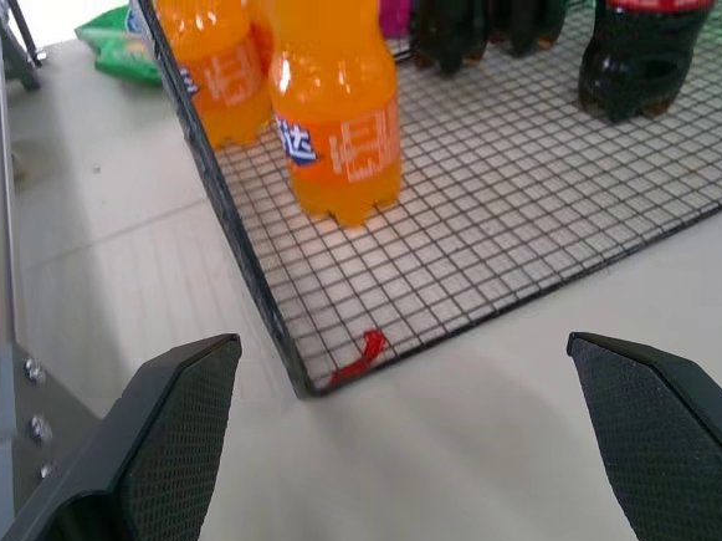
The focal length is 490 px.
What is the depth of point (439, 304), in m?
0.232
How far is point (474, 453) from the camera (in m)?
0.181
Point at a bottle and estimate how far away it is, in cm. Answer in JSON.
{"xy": [333, 69], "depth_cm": 21.1}
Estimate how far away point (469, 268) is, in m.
0.245
